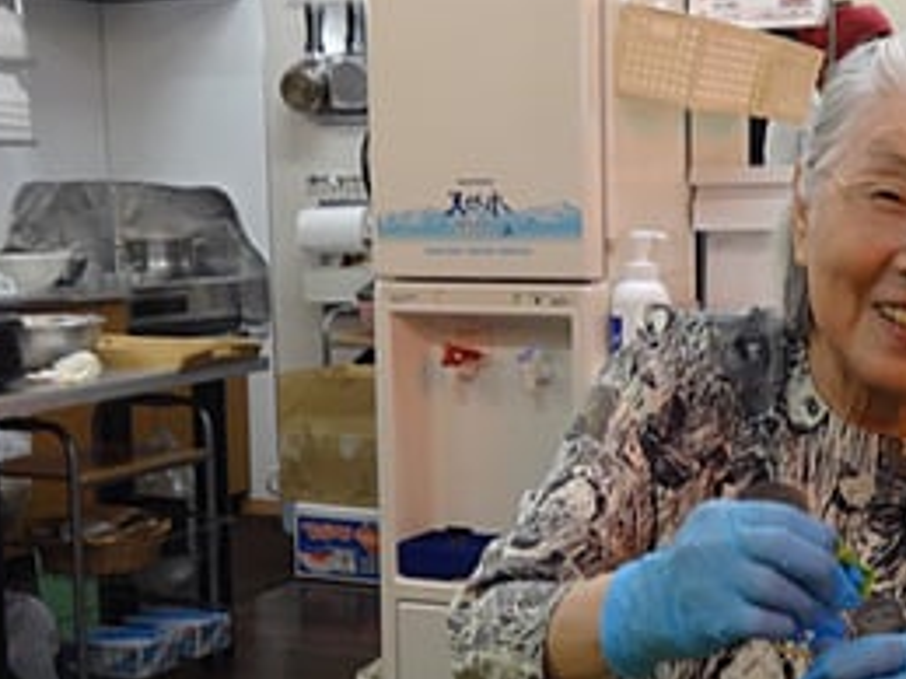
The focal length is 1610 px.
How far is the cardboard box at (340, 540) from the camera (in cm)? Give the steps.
Edges: (291, 544), (380, 544)
Actual span ≈ 29.1 cm
Span in pixels = 380 - 291 = 89 px
Distance from the camera = focal length * actual span / span in pixels = 1610 * 29.1 / 89 = 526.4 cm
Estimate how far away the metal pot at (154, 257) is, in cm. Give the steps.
Edges: (117, 261), (192, 256)
Actual span ≈ 27.7 cm
Span in pixels = sqrt((192 - 117)^2 + (261 - 256)^2) = 75 px
Distance from the camera = focal length * actual span / span in pixels = 1610 * 27.7 / 75 = 594.6 cm
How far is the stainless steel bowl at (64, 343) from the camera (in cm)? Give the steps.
Edges: (20, 343), (96, 342)
Actual span ≈ 18.1 cm
Span in pixels = sqrt((96 - 20)^2 + (343 - 342)^2) = 76 px
Distance from the camera = focal length * actual span / span in pixels = 1610 * 18.1 / 76 = 383.4 cm
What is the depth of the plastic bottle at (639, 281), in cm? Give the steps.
Edges: (632, 233), (632, 339)
Actual span ≈ 18.0 cm
Span in pixels = 339 - 233 = 106 px
Distance from the camera = focal length * actual span / span in pixels = 1610 * 18.0 / 106 = 273.4 cm
